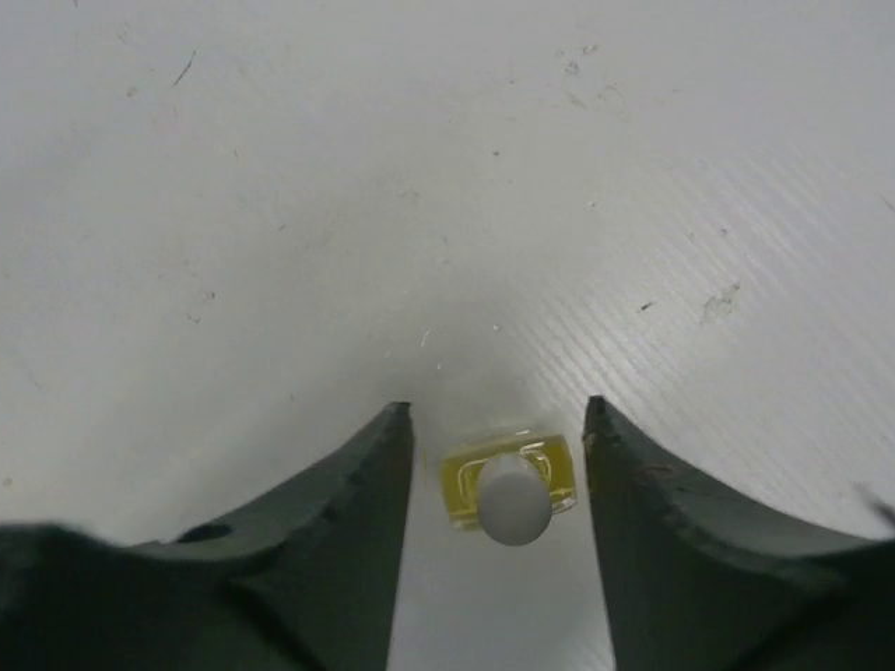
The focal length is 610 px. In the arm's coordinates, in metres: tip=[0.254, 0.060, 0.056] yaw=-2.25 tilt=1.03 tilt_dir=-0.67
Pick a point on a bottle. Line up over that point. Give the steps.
Bottle: pixel (511, 502)
Going straight down, the gripper lands at: (504, 416)
Error right in the image ≈ 0.003 m
Error up in the image ≈ -0.020 m
Image right, in the arm's axes = (cos(yaw), sin(yaw)) = (cos(-2.25), sin(-2.25)) = (-0.628, -0.778)
Image up, in the arm's axes = (-sin(yaw), cos(yaw)) = (0.778, -0.628)
Move = error right × image right + error up × image up = 0.003 × (-0.628, -0.778) + (-0.020) × (0.778, -0.628) = (-0.017, 0.010) m
New position = tip + move = (0.254, 0.060) + (-0.017, 0.010) = (0.237, 0.070) m
Length of the move = √((-0.017)² + 0.010²) = 0.01972 m
Already lined up (within 0.02 m)? 0.01972 < 0.02, so yes
